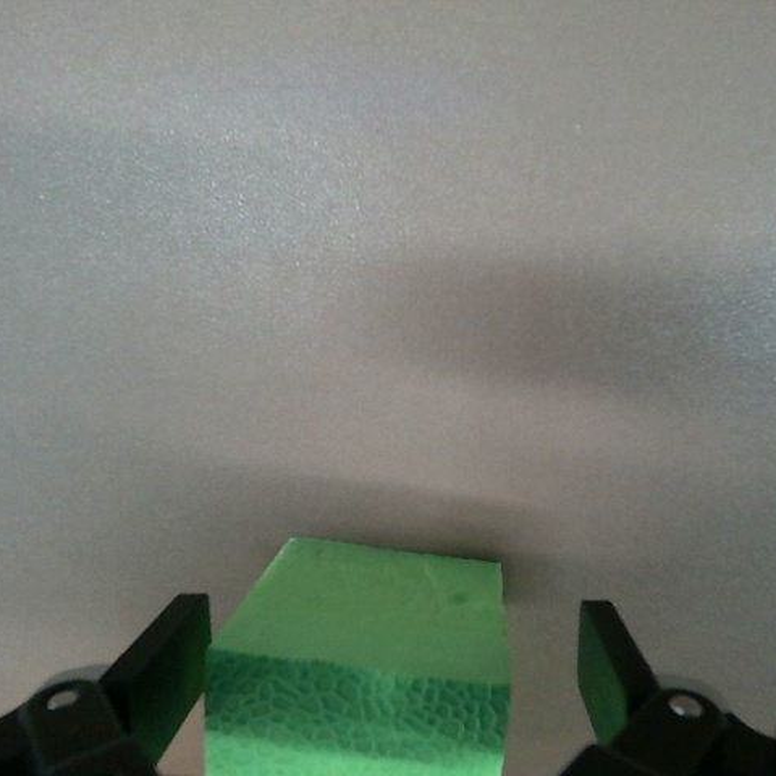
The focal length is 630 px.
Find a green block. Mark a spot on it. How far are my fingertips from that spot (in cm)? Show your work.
Where the fingertips would meet: at (395, 631), depth ≈ 16.4 cm
Green block: at (359, 662), depth ≈ 12.3 cm
Forward = object depth - fingertip depth = 12.3 - 16.4 = -4.1 cm
Right of the fingertips ≈ -0.5 cm
Down from the fingertips ≈ -1.0 cm
Total distance = sqrt(forward^2 + right^2 + down^2) = sqrt((-4.1)^2 + (-0.5)^2 + (-1.0)^2) = 4.2 cm
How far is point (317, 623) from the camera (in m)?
0.14
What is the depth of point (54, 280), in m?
0.17
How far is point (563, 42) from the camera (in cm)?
14.8
